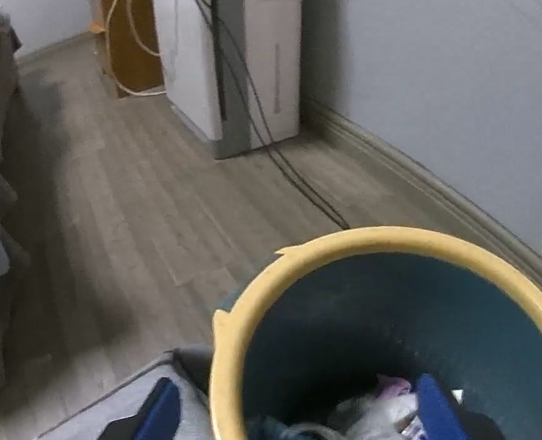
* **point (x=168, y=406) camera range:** 0.097 meters.
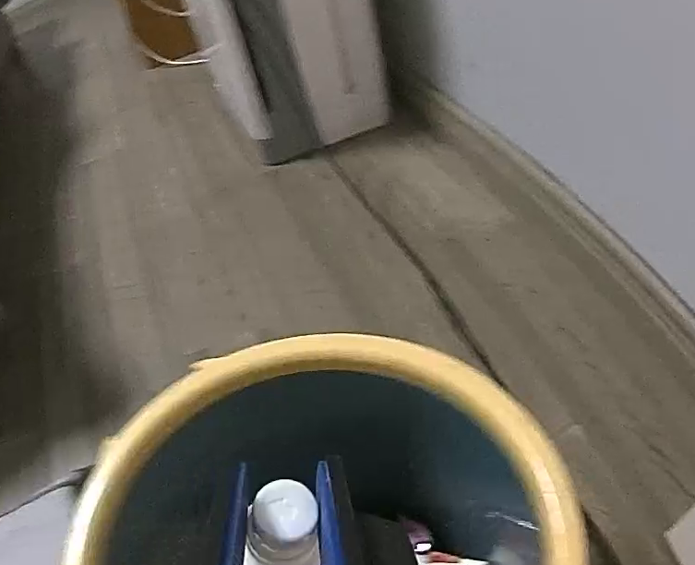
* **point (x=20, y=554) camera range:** 0.280 meters.
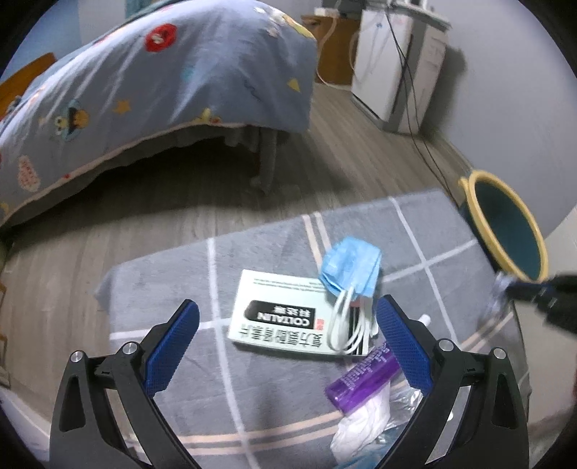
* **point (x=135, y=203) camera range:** 0.580 meters.
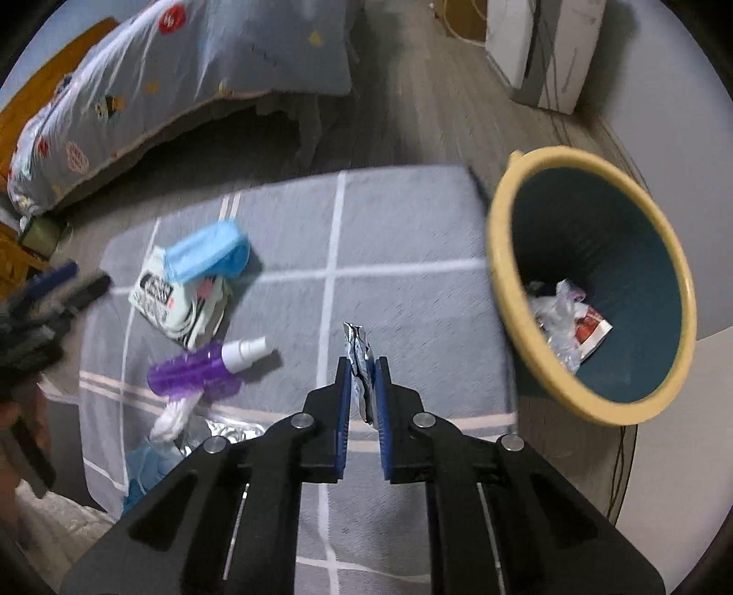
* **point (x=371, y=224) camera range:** 0.234 meters.
